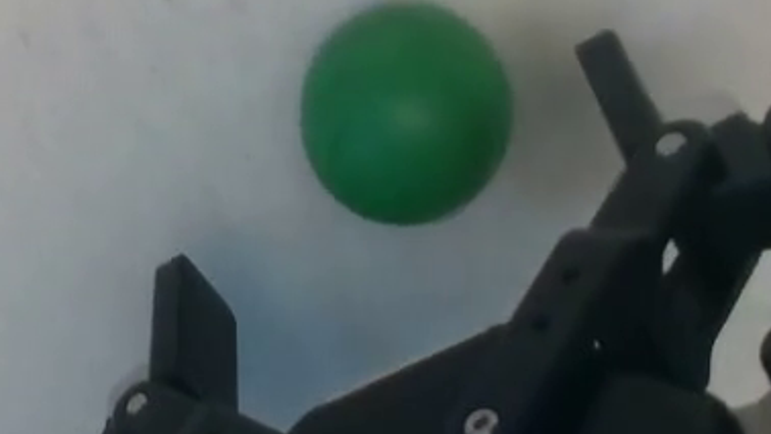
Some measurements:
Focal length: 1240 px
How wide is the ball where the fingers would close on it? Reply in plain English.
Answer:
The width of the ball is 1.7 inches.
